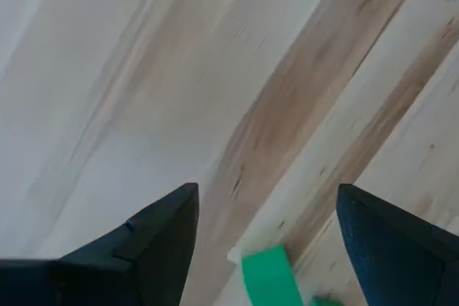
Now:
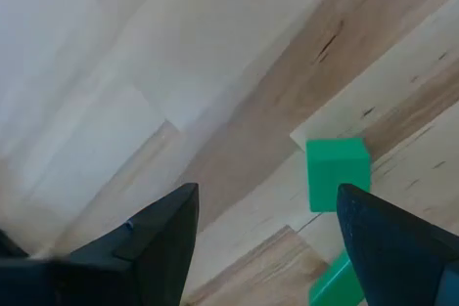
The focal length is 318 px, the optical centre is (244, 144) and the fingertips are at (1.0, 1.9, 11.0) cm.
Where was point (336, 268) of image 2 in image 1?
out of view
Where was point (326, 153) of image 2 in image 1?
[257, 268]
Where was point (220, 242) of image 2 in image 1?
out of view
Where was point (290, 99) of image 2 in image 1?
[221, 228]
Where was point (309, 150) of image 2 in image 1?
[244, 265]
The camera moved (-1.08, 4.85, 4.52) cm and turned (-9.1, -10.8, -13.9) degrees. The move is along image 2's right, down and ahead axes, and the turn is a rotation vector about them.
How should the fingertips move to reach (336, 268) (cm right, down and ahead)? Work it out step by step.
Same point in image 1: out of view, so can't triangulate
Depth ~ 20.0 cm
Right of the camera = (x - centre x) * depth / focal length = (336 - 244) * 20.0 / 318 = 5.8 cm
Down from the camera = (y - centre y) * depth / focal length = (268 - 144) * 20.0 / 318 = 7.8 cm
From the fingertips = (right, down, depth) - fingertips = (5.8, 7.8, 20.0) - (1.0, 1.9, 11.0) = (4.8, 5.9, 9.0) cm
Between the fingers? no
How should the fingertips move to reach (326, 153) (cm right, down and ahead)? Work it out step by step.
Same point in image 1: (257, 268)
Lens distortion: small
With the camera's turn undone = (257, 268) rotated by (9.1, 10.8, 13.9) degrees = (292, 221)
Parallax in y = 221 - 153 = 68 px
Pixels from centre = 221 - 144 = 77 px
Depth = (focal length * move down - pixels from centre * move ahead) / parallax = (318 * 4.85 - 77 * 4.52) / 68 = (1542.3 - 348.04) / 68 = 1194.26 / 68 = 17.6 cm
Right of the camera = (x - centre x) * depth / focal length = (326 - 244) * 17.6 / 318 = 4.5 cm
Down from the camera = (y - centre y) * depth / focal length = (153 - 144) * 17.6 / 318 = 0.5 cm
From the fingertips = (right, down, depth) - fingertips = (4.5, 0.5, 17.6) - (1.0, 1.9, 11.0) = (3.5, -1.4, 6.6) cm
Between the fingers? no
